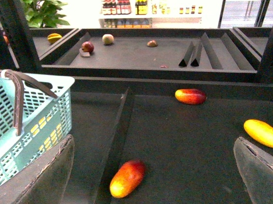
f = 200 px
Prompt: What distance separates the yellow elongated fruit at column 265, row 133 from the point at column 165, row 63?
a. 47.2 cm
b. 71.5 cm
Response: b

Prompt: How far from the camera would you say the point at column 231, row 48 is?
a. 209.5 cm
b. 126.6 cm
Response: b

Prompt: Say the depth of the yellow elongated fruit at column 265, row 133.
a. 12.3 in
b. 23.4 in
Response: b

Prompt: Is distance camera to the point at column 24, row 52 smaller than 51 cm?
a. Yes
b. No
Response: b

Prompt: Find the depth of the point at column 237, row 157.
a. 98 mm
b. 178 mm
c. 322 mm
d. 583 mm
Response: a

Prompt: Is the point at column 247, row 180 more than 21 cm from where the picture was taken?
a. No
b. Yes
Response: a

